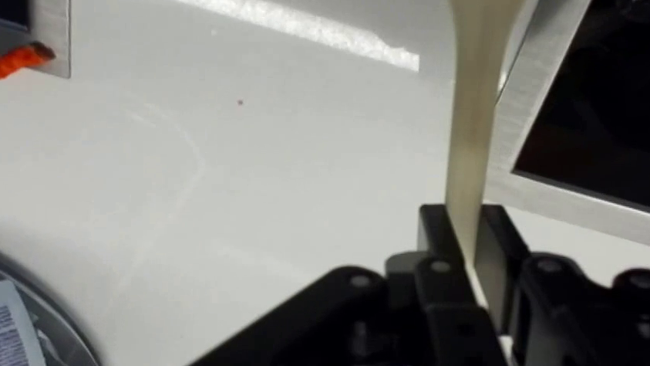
Check whether the surface at (171,73) lies at a greater depth than the surface at (233,252).
Answer:
No.
What distance is the surface at (151,185) from the camera at, in cm? A rough figure will do.
Answer:
28
Figure out whether the surface at (435,10) or the surface at (456,194) is nearer the camera.
Answer:
surface at (456,194)
From where this photo was taken, how far away is the surface at (227,180), in cm? A rough figure will do.
Answer:
27
What is the distance between the surface at (456,194) and the surface at (171,73), measured point to point, in cm? A rough figure will do.
Answer:
14
